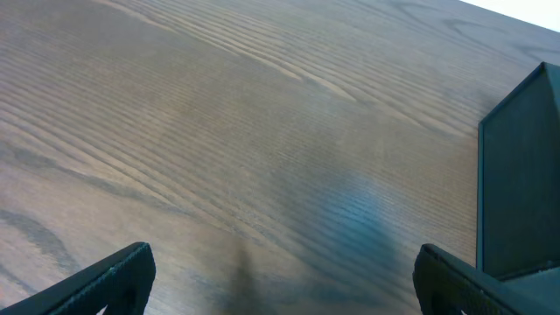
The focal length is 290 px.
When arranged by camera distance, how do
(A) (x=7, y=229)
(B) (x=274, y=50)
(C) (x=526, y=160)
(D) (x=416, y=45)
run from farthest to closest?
(D) (x=416, y=45), (B) (x=274, y=50), (C) (x=526, y=160), (A) (x=7, y=229)

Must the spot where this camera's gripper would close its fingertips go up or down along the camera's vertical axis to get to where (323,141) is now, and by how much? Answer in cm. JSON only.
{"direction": "up", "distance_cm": 4.9}

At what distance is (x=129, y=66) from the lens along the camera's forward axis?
281mm

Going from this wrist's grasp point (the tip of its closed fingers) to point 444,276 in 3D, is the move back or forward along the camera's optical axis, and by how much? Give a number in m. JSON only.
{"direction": "back", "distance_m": 0.017}

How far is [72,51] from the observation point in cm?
28.2

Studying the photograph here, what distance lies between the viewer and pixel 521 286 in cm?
17.6

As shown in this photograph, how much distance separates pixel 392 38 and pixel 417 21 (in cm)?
7.6

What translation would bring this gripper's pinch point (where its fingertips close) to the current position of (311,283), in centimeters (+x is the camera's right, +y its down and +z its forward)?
(2.0, 5.0, 9.5)

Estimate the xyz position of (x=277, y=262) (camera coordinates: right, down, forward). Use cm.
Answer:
(-0.3, 7.2, 19.4)

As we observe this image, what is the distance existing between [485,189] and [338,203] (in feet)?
0.439

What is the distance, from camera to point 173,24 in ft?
1.077

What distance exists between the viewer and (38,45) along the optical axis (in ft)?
0.915

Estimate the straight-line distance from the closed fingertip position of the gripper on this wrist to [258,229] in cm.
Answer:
11.3

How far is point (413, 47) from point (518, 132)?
7.49 inches

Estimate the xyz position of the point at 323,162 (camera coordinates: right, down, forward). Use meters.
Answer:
(0.035, 0.004, 0.247)

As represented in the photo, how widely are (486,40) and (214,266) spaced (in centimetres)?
47.9

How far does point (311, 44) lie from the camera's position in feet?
1.134

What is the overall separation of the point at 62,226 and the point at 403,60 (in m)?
0.380

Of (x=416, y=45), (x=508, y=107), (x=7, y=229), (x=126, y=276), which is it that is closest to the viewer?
(x=126, y=276)

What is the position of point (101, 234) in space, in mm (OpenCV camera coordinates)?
(-121, 52, 188)

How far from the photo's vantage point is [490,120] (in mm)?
285

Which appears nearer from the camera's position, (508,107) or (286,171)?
(286,171)

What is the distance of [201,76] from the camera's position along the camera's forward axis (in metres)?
0.287

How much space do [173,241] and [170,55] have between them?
200 mm

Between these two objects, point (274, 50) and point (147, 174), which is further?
point (274, 50)

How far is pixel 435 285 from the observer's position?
0.272ft

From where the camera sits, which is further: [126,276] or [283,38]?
[283,38]
